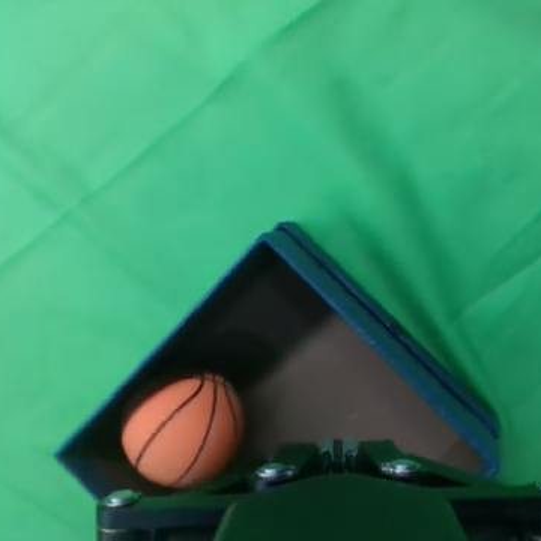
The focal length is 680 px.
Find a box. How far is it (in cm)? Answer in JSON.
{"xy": [334, 376], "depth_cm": 37.4}
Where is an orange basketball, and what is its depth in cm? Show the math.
Position in the image: (184, 427)
Endpoints: (125, 453), (241, 414)
Span in the image = sqrt((241 - 125)^2 + (453 - 414)^2) = 122 px
Actual span: about 5.7 cm
Distance from the camera = focal length * actual span / span in the image = 680 * 5.7 / 122 = 31.8 cm
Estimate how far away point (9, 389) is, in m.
0.399
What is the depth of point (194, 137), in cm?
37.5
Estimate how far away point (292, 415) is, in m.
0.377
